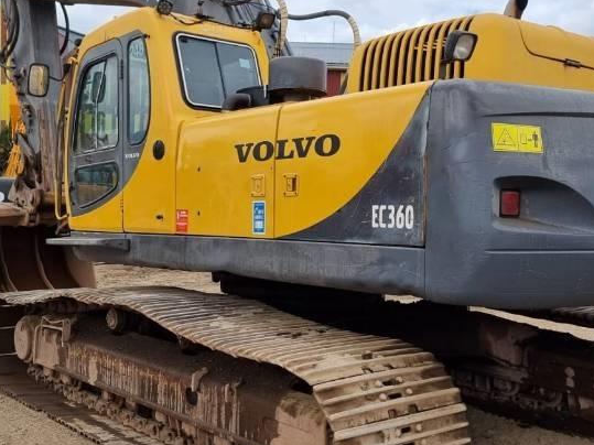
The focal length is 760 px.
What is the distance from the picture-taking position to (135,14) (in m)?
4.88

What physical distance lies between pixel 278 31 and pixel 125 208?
5.68ft

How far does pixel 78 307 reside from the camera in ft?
17.2

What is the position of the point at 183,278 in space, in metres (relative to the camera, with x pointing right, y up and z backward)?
(-1.93, -0.95, -13.14)

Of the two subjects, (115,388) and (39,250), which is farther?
(39,250)

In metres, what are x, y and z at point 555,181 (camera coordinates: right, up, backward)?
(1.03, 0.17, -2.97)

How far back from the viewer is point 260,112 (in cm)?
389

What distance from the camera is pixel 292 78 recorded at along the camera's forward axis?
4259 mm

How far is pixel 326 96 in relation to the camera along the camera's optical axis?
4399 millimetres

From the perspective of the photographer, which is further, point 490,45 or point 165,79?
point 165,79

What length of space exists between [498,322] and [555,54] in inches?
76.3

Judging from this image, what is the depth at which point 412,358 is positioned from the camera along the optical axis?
135 inches

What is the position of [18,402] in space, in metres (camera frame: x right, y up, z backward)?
(-2.02, -1.31, -5.66)

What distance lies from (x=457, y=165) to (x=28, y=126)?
626 cm

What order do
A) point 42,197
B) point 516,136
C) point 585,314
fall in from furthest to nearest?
1. point 42,197
2. point 585,314
3. point 516,136

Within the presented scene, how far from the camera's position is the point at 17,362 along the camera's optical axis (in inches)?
244

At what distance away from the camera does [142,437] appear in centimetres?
460

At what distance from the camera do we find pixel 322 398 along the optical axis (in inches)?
119

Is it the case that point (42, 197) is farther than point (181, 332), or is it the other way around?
point (42, 197)

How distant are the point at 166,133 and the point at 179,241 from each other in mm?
649

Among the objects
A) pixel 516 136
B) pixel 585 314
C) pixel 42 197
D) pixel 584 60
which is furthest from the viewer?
pixel 42 197

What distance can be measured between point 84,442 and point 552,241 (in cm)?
321

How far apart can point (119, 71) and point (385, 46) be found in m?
2.04
